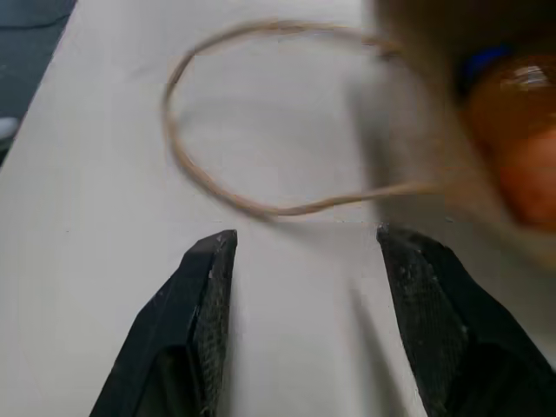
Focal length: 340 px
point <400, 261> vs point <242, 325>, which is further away point <242, 325>
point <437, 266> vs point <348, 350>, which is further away point <348, 350>
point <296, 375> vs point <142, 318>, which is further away point <296, 375>
